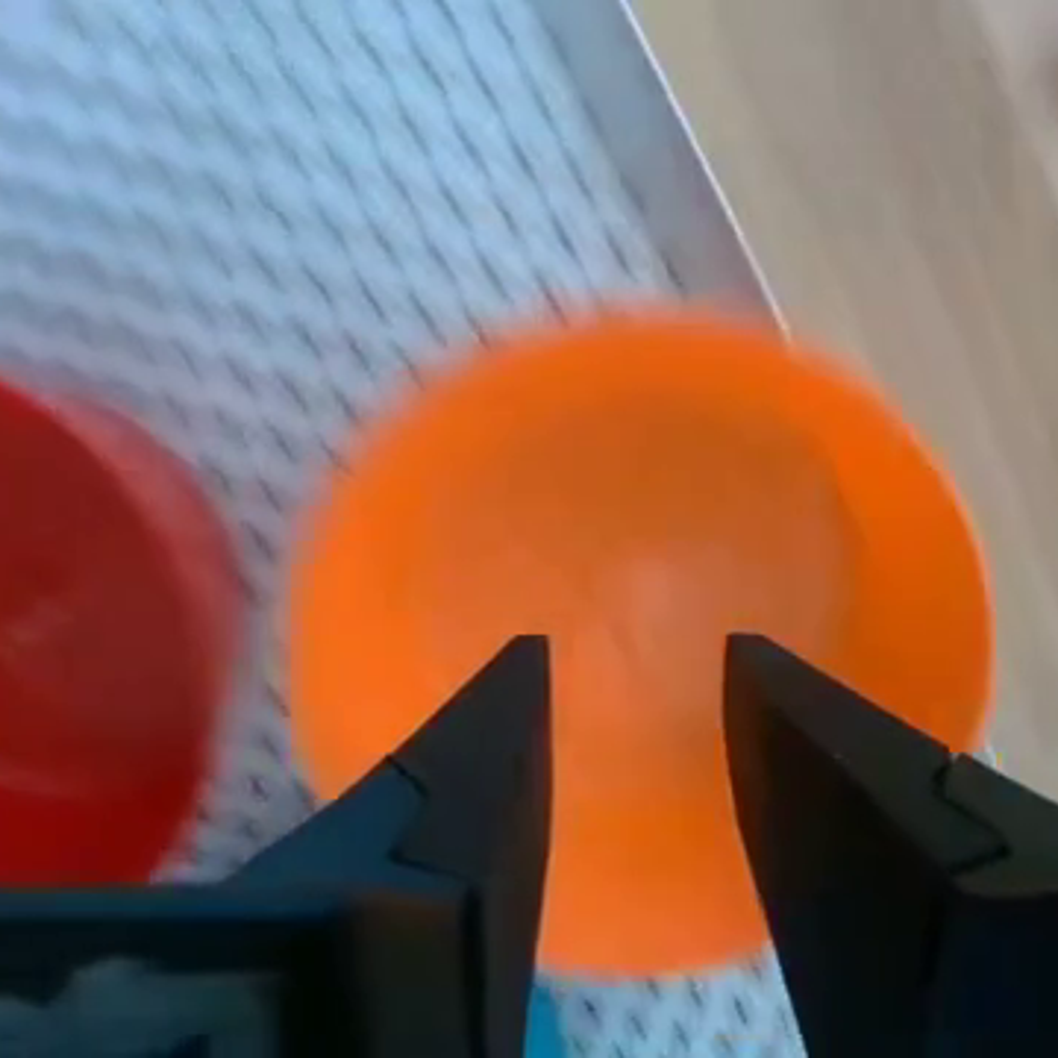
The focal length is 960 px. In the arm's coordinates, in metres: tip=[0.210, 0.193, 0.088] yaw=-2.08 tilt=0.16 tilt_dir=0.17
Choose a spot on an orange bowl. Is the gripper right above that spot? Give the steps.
Orange bowl: at (636, 601)
Going straight down, the gripper lands at: (667, 517)
Offset right in the picture ≈ -0.006 m
Offset up in the picture ≈ -0.018 m
Picture right, in the arm's axes = (cos(yaw), sin(yaw)) = (cos(-2.08), sin(-2.08)) = (-0.487, -0.873)
Picture up, in the arm's axes = (-sin(yaw), cos(yaw)) = (0.873, -0.487)
Move = offset right * picture right + offset up * picture up = -0.006 * (-0.487, -0.873) + (-0.018) * (0.873, -0.487) = (-0.013, 0.014) m
Goal = tip + move = (0.210, 0.193) + (-0.013, 0.014) = (0.197, 0.207) m
Distance to move = sqrt((-0.013)^2 + 0.014^2) = 0.019 m
Lined up (within 0.02 m)? 0.019 < 0.02, so yes
